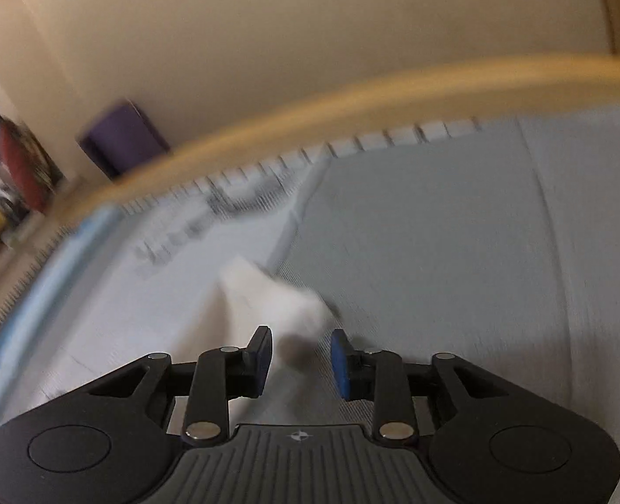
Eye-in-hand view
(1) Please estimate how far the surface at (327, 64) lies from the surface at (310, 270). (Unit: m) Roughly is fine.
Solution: Just about 0.65 metres.
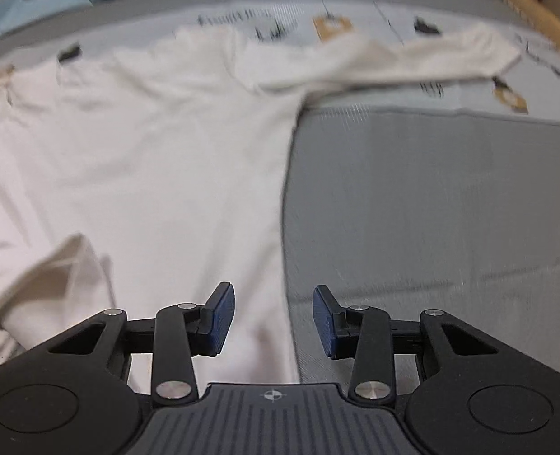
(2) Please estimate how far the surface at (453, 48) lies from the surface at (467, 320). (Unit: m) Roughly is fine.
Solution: Just about 0.42 metres.
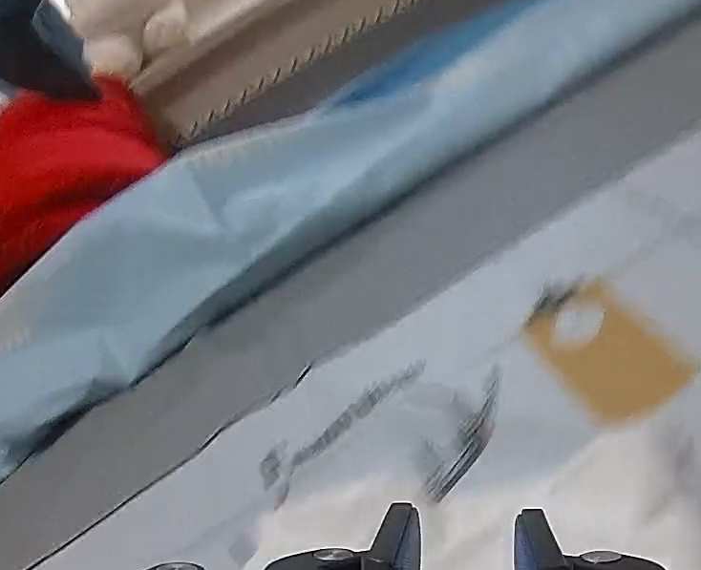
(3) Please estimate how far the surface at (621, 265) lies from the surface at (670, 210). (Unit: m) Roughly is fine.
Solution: Just about 0.06 metres.
